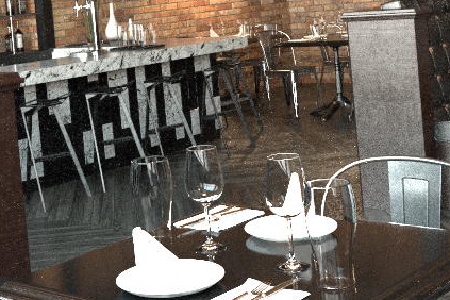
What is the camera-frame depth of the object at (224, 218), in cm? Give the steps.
Opposite edges: (173, 226), (264, 212)
Physical size parallel to the image plane ≈ 24.5 cm
Size in the image = √((264 − 173)² + (226 − 212)²) = 92 px
Focal length ≈ 940 px
Depth = focal length × physical size ÷ size in the image = 940 × 24.5 ÷ 92 = 250.3 cm
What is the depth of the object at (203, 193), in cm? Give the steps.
Opposite edges: (203, 144), (205, 253)
Physical size parallel to the image plane ≈ 26.0 cm
Size in the image = √((205 − 203)² + (253 − 144)²) = 109 px
Depth = focal length × physical size ÷ size in the image = 940 × 26.0 ÷ 109 = 224.2 cm
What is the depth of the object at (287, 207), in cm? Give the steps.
Opposite edges: (284, 153), (287, 272)
Physical size parallel to the image plane ≈ 26.0 cm
Size in the image = √((287 − 284)² + (272 − 153)²) = 119 px
Depth = focal length × physical size ÷ size in the image = 940 × 26.0 ÷ 119 = 205.4 cm
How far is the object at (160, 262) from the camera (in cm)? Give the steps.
Opposite edges: (132, 232), (224, 275)
Physical size parallel to the image plane ≈ 21.7 cm
Size in the image = √((224 − 132)² + (275 − 232)²) = 102 px
Depth = focal length × physical size ÷ size in the image = 940 × 21.7 ÷ 102 = 200.0 cm
